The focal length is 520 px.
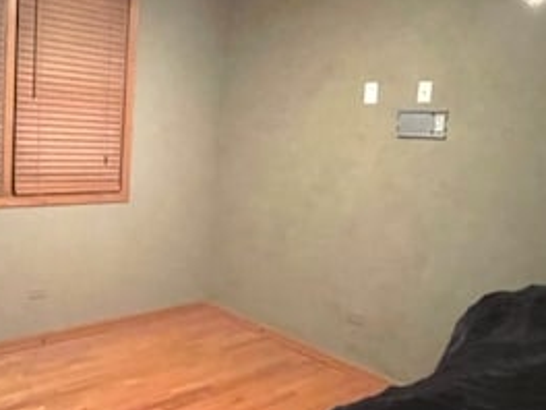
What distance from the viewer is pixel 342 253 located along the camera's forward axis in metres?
3.32

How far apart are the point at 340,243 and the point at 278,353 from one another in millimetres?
764

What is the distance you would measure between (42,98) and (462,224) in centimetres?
233

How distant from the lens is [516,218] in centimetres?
280

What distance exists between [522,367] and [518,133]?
169 cm

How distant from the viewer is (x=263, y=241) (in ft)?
12.1

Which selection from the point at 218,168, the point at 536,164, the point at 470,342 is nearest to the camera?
the point at 470,342

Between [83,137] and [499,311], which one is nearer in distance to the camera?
[499,311]

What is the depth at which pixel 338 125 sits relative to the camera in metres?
3.30

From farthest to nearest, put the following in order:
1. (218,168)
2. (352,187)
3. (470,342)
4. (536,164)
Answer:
(218,168) > (352,187) > (536,164) > (470,342)

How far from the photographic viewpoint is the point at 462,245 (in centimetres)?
294

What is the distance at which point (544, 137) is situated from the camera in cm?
270

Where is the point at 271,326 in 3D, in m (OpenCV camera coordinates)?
(-0.06, 0.80, 3.65)

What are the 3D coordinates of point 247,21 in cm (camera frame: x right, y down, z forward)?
(-22, -129, 366)

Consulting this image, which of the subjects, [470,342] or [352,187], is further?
[352,187]

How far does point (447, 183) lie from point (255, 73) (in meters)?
1.43

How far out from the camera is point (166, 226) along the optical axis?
363cm

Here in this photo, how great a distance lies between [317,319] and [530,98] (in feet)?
5.38

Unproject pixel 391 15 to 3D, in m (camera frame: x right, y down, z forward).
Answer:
(0.59, -1.05, 3.06)

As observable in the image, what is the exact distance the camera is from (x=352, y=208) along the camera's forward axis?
10.7ft

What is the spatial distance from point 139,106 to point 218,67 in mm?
751

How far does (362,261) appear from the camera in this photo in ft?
10.7

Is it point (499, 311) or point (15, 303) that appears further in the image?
point (15, 303)
